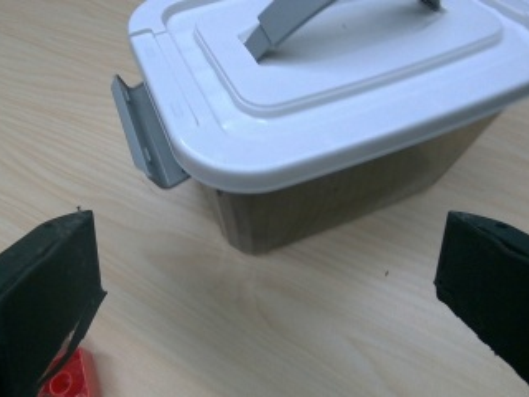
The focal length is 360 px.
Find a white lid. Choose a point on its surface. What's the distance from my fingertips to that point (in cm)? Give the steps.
Where the fingertips would meet: at (264, 219), depth ≈ 11.2 cm
White lid: at (390, 70), depth ≈ 18.1 cm
Forward = object depth - fingertip depth = 18.1 - 11.2 = 6.9 cm
Right of the fingertips ≈ 7.0 cm
Down from the fingertips ≈ -7.1 cm
Total distance = sqrt(forward^2 + right^2 + down^2) = sqrt(6.9^2 + 7.0^2 + (-7.1)^2) = 12.1 cm
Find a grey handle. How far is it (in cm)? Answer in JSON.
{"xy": [266, 38], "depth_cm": 18.9}
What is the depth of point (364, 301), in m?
0.253
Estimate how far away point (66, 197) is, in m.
0.314
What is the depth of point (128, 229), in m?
0.294
